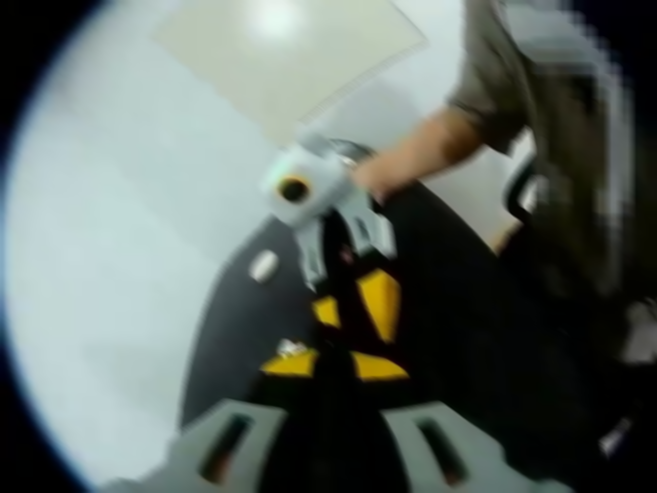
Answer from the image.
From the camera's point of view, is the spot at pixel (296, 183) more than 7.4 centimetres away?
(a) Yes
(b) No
a
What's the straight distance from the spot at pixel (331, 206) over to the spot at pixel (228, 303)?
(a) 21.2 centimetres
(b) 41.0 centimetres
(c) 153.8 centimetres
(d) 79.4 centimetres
b
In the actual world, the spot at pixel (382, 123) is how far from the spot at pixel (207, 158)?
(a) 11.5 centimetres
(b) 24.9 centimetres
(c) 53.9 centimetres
c
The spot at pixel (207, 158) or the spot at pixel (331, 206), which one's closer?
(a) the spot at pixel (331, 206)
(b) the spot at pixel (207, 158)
a
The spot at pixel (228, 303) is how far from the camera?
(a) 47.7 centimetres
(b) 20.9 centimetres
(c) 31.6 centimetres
a
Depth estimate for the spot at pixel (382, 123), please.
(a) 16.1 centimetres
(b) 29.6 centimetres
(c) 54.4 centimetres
c
